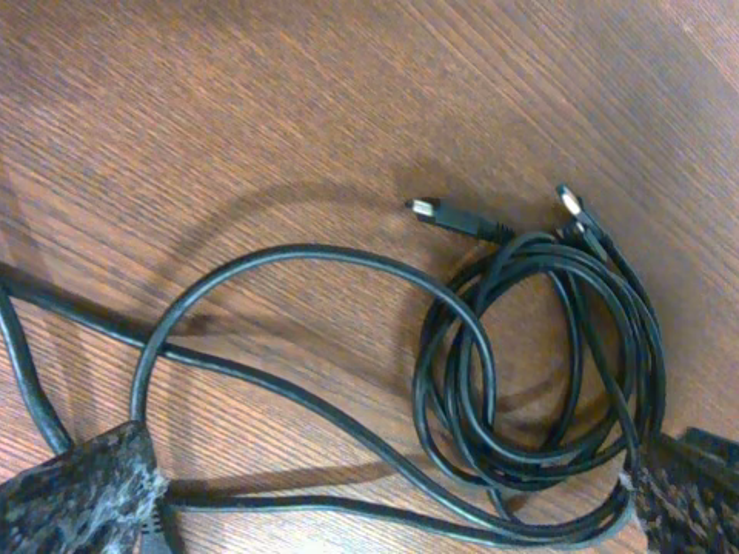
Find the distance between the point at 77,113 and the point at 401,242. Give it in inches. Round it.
5 inches
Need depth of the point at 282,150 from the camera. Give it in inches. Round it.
8 inches
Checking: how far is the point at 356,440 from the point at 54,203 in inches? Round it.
6 inches
